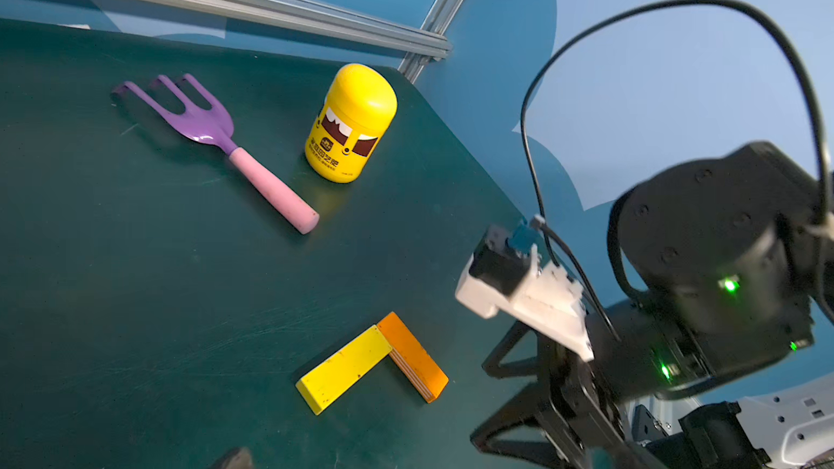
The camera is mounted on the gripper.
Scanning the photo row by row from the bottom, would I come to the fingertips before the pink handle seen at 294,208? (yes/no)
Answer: Yes.
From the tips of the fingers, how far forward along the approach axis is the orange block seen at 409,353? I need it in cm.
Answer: 19.5 centimetres along the approach axis.
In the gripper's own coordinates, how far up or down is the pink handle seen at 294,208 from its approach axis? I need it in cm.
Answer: Move 4.5 centimetres down.
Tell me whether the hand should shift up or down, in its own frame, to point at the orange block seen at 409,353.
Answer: It's down in the gripper's frame.
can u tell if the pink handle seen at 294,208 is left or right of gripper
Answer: Left!
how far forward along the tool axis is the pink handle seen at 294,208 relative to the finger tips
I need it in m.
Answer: Close to 0.260 metres.
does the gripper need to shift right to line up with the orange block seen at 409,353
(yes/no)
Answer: no
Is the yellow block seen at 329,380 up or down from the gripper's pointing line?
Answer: Move the gripper down.
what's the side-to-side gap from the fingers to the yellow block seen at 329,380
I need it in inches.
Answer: My estimate is 3.2 inches to the left.
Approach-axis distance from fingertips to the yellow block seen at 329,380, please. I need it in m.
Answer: Close to 0.144 metres.
